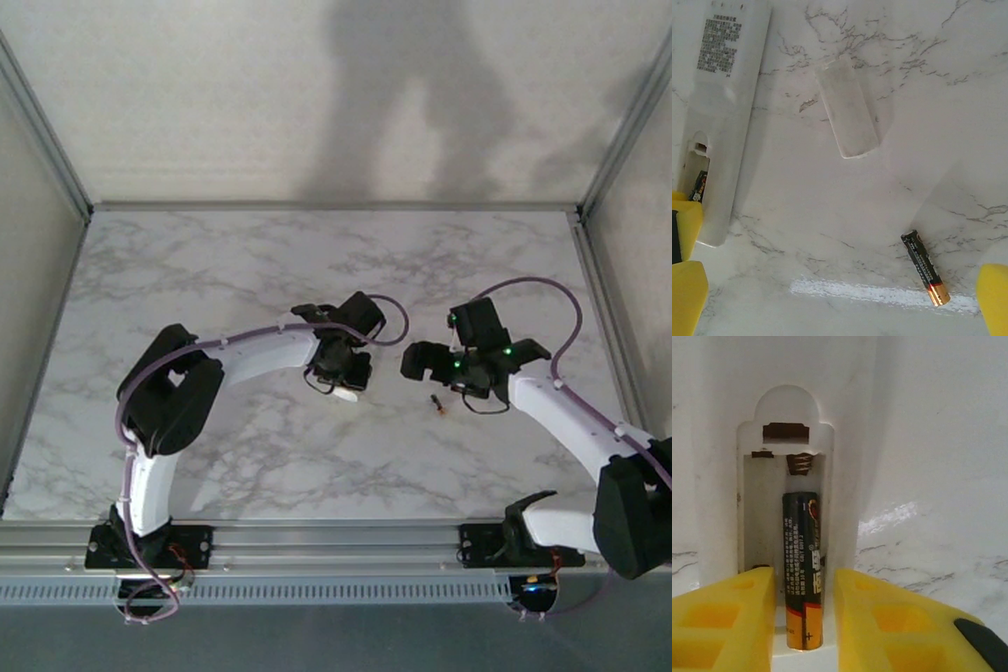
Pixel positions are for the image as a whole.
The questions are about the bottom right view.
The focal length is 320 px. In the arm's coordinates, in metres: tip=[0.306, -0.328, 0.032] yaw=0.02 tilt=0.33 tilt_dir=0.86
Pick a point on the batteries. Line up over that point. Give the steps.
Batteries: pixel (802, 552)
Where the gripper would land: (805, 584)
Gap right in the image ≈ -0.002 m
Gap up in the image ≈ 0.013 m
Image right, in the arm's axes = (cos(yaw), sin(yaw)) = (cos(0.02), sin(0.02)) = (1.000, 0.020)
Image up, in the arm's axes = (-sin(yaw), cos(yaw)) = (-0.020, 1.000)
Move = gap right × image right + gap up × image up = -0.002 × (1.000, 0.020) + 0.013 × (-0.020, 1.000) = (-0.002, 0.013) m
Target = tip + move = (0.306, -0.328) + (-0.002, 0.013) = (0.304, -0.315) m
Distance to move = √((-0.002)² + 0.013²) = 0.013 m
Lined up to begin with (within 0.02 m)? 0.013 < 0.02, so yes
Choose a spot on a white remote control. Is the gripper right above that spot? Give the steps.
White remote control: pixel (789, 383)
Where the gripper would land: (805, 584)
Gap right in the image ≈ -0.005 m
Gap up in the image ≈ 0.058 m
Image right, in the arm's axes = (cos(yaw), sin(yaw)) = (cos(0.02), sin(0.02)) = (1.000, 0.020)
Image up, in the arm's axes = (-sin(yaw), cos(yaw)) = (-0.020, 1.000)
Move = gap right × image right + gap up × image up = -0.005 × (1.000, 0.020) + 0.058 × (-0.020, 1.000) = (-0.006, 0.058) m
Target = tip + move = (0.306, -0.328) + (-0.006, 0.058) = (0.300, -0.270) m
Distance to move = √((-0.006)² + 0.058²) = 0.058 m
Lined up (within 0.02 m)? 0.058 ≥ 0.02, so no
